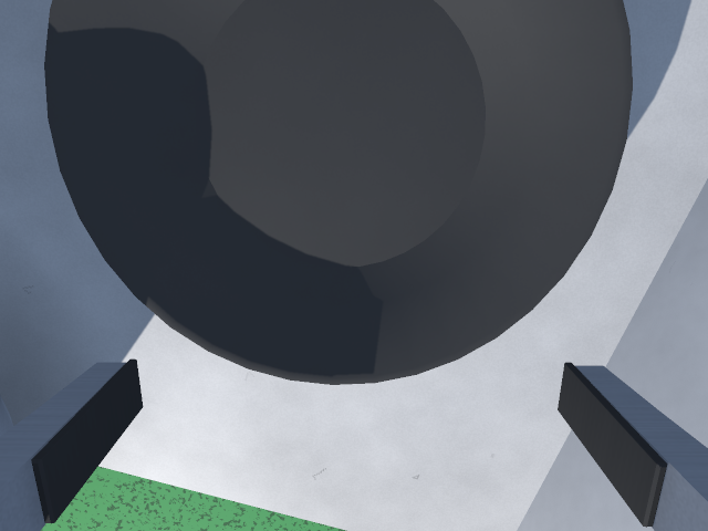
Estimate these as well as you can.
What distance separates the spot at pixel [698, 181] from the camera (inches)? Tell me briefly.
The spot at pixel [698, 181] sits 6.7 inches from the camera.
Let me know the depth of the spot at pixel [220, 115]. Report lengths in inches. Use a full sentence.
The photo places the spot at pixel [220, 115] at a depth of 6.3 inches.
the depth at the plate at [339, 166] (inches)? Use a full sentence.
Looking through the camera, the plate at [339, 166] is about 6.5 inches away.
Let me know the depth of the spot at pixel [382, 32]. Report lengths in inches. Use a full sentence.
Looking through the camera, the spot at pixel [382, 32] is about 6.0 inches away.
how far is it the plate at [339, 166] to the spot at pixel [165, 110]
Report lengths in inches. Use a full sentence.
Going straight from the plate at [339, 166] to the spot at pixel [165, 110] covers 2.4 inches.
